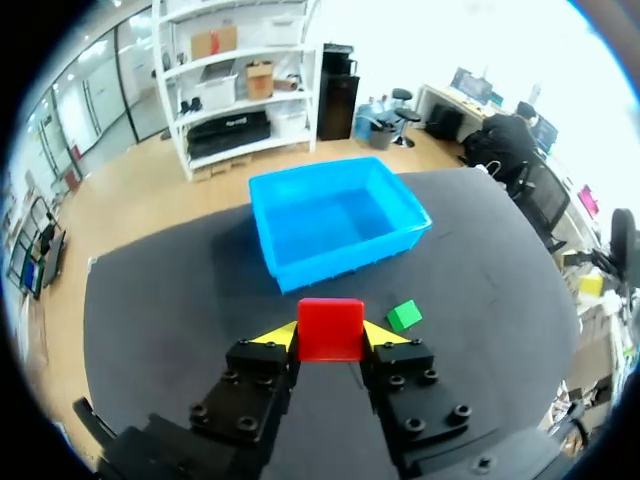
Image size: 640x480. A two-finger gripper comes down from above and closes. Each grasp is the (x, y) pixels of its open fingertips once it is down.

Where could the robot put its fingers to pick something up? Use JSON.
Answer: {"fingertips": [[375, 311], [425, 324]]}

